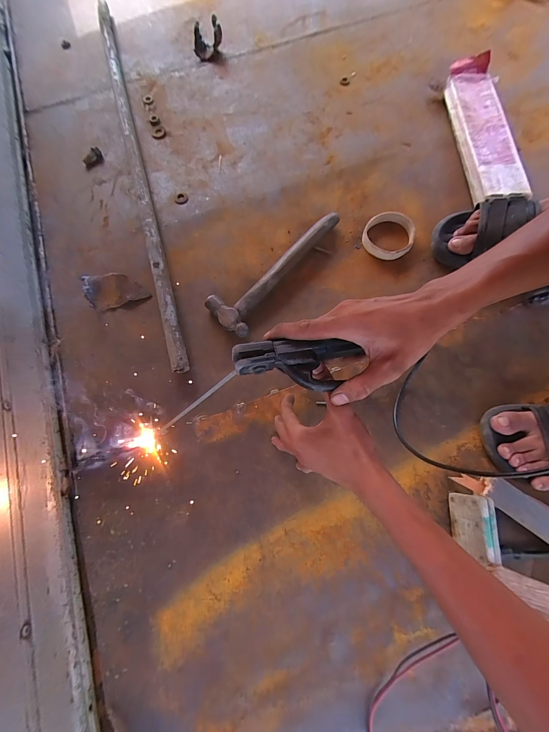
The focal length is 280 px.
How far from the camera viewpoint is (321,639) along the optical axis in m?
0.344

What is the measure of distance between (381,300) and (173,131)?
2.049ft

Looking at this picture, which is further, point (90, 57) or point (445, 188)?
point (90, 57)

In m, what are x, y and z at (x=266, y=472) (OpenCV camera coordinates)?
(-0.012, 0.152, 0.402)

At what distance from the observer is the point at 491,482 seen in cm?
36.7

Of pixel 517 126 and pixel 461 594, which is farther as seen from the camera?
pixel 517 126

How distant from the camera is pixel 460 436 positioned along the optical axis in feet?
1.364

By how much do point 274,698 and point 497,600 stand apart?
0.311m

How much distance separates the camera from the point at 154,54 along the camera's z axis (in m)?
0.686

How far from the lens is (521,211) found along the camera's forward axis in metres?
0.434

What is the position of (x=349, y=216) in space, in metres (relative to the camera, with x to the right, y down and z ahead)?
(0.140, -0.279, 0.533)

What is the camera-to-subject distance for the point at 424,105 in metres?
0.599

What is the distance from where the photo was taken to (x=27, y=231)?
0.537m

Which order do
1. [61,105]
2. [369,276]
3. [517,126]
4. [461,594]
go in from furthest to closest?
[61,105]
[517,126]
[369,276]
[461,594]

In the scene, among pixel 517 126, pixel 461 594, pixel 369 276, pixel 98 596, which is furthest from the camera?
pixel 517 126

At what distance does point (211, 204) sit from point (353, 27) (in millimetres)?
574

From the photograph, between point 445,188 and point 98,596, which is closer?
point 98,596

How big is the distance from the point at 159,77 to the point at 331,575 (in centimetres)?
103.3

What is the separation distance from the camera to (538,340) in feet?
1.471

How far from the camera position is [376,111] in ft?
1.973

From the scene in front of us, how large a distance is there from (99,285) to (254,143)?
0.415 metres

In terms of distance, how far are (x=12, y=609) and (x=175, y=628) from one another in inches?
7.02

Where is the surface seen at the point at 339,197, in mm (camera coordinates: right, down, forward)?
(124, -320, 543)
